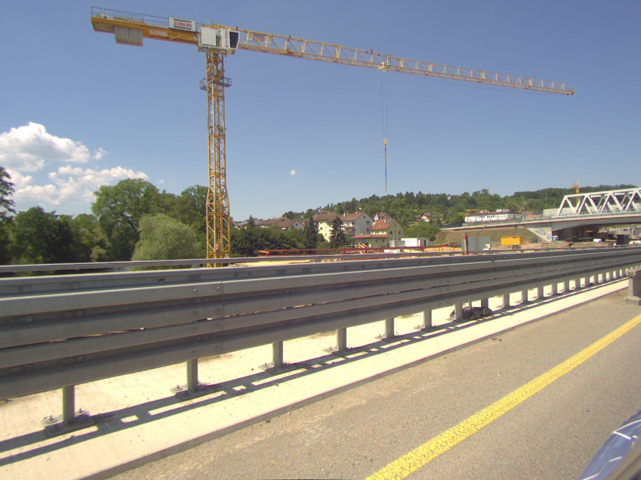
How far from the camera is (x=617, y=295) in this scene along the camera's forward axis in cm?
1062

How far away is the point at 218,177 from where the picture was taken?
157 ft

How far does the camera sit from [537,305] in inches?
339

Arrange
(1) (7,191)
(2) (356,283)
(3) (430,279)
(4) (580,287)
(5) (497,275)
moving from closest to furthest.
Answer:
(2) (356,283) → (3) (430,279) → (5) (497,275) → (4) (580,287) → (1) (7,191)

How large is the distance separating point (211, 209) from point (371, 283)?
4470cm

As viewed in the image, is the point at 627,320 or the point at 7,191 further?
the point at 7,191

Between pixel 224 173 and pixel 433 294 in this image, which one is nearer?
pixel 433 294

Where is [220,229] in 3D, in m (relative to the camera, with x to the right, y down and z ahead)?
(-12.19, -1.26, 48.11)

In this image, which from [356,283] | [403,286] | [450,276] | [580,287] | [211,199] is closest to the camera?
[356,283]

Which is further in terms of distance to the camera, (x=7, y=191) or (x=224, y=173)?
(x=7, y=191)

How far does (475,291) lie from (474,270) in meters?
0.34

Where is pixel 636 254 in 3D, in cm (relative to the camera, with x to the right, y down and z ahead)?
(1215, 52, 1577)

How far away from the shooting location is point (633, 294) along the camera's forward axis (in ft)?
31.2

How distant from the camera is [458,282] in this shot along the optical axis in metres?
6.45

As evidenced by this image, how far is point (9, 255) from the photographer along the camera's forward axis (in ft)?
219

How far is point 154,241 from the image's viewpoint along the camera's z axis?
63953 mm

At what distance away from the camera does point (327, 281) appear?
449 cm

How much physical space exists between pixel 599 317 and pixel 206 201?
43.8 meters

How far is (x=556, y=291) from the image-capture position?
10.5 meters

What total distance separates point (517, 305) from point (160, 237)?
61668 millimetres

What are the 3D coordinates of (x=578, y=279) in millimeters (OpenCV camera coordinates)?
(7488, 1106, 11856)

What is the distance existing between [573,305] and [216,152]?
43091 mm

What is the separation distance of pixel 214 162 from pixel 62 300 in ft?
74.8
